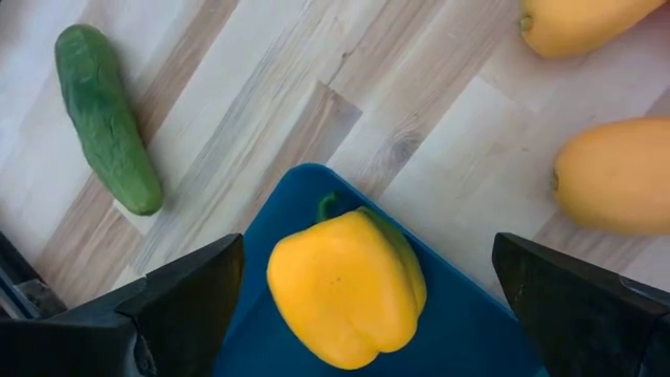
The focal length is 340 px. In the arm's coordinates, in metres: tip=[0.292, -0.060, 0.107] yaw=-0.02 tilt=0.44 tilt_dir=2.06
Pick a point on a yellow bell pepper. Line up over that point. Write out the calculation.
Yellow bell pepper: pixel (348, 285)
Where the gripper would land: (387, 234)
Error right in the picture ≈ -0.018 m
Error up in the picture ≈ -0.023 m
Picture right, in the arm's axes = (cos(yaw), sin(yaw)) = (cos(-0.02), sin(-0.02)) = (1.000, -0.020)
Picture up, in the arm's axes = (-sin(yaw), cos(yaw)) = (0.020, 1.000)
Move = error right × picture right + error up × picture up = -0.018 × (1.000, -0.020) + (-0.023) × (0.020, 1.000) = (-0.018, -0.023) m
New position = tip + move = (0.292, -0.060) + (-0.018, -0.023) = (0.274, -0.083) m
Length of the move = √((-0.018)² + (-0.023)²) = 0.029 m
Lined up already (within 0.02 m)? 0.029 ≥ 0.02, so no
